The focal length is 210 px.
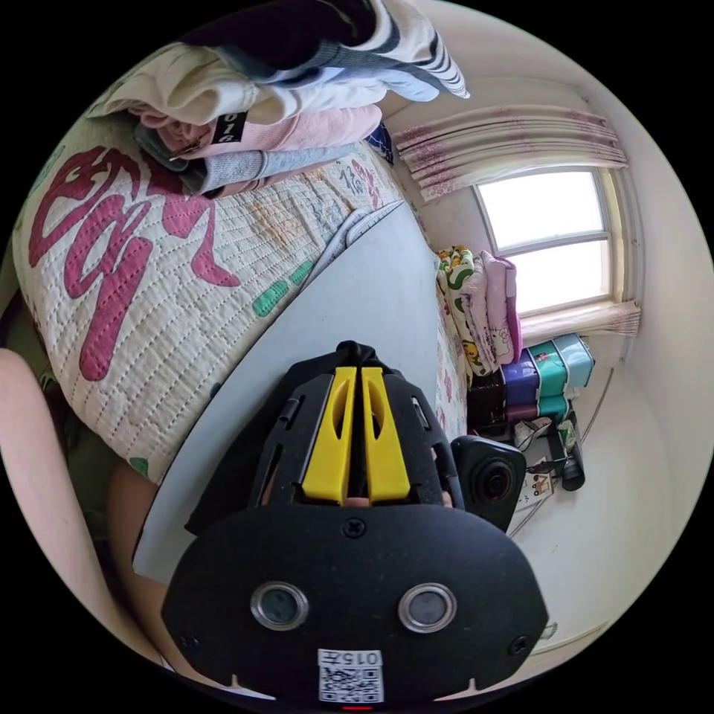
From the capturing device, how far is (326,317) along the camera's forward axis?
0.260 metres

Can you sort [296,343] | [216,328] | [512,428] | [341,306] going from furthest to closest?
1. [512,428]
2. [341,306]
3. [296,343]
4. [216,328]

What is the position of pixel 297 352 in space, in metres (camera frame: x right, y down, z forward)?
(-0.063, -0.012, 0.211)

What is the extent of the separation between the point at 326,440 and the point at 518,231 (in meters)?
2.649

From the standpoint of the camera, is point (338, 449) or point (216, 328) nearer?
point (338, 449)

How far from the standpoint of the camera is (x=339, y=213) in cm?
39.2

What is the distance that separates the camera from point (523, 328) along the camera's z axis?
195.2 centimetres

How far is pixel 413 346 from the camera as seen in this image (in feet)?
1.811

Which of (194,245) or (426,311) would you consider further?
(426,311)

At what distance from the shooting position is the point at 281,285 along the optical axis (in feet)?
0.737

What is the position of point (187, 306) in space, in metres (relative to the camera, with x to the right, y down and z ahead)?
(-0.135, -0.045, 0.128)

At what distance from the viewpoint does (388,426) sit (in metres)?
0.081

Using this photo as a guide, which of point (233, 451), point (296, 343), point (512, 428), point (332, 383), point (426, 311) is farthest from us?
point (512, 428)

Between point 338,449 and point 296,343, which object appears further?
point 296,343

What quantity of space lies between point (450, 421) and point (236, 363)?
3.102 feet

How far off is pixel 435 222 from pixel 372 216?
1.588 m

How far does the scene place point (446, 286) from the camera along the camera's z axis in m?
1.377

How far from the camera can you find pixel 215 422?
12.9 cm

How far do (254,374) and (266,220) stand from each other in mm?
210

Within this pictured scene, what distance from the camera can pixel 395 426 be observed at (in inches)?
3.20

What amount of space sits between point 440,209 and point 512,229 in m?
0.850

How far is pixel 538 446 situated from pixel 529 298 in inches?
70.32

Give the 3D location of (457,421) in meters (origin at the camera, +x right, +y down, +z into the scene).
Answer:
(0.539, 0.318, 1.056)
